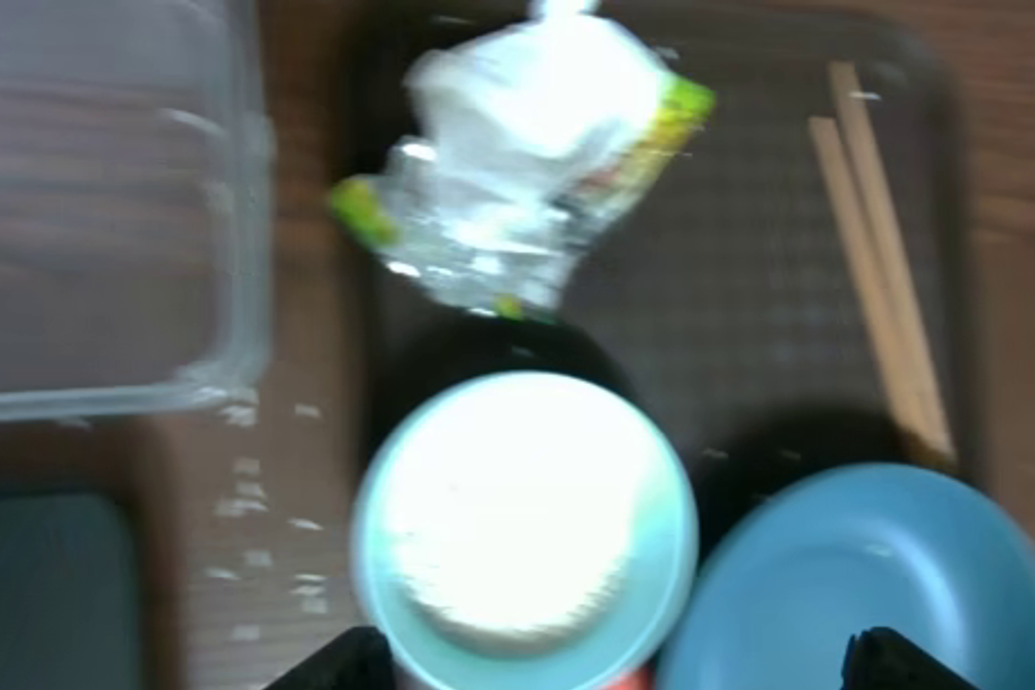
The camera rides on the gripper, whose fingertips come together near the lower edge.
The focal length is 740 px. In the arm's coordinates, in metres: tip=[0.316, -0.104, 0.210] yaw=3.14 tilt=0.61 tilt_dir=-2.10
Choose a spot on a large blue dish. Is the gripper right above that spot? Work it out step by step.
Large blue dish: pixel (878, 549)
Going straight down, the gripper lands at: (449, 522)
Offset right in the picture ~ 0.204 m
Offset up in the picture ~ -0.018 m
Picture right, in the arm's axes = (cos(yaw), sin(yaw)) = (cos(3.14), sin(3.14)) = (-1.000, 0.002)
Picture up, in the arm's axes = (-sin(yaw), cos(yaw)) = (-0.002, -1.000)
Move = offset right * picture right + offset up * picture up = 0.204 * (-1.000, 0.002) + (-0.018) * (-0.002, -1.000) = (-0.204, 0.018) m
Goal = tip + move = (0.316, -0.104) + (-0.204, 0.018) = (0.112, -0.086) m
Distance to move = sqrt((-0.204)**2 + 0.018**2) = 0.205 m
Lined up (within 0.02 m)? 0.205 >= 0.02, so no
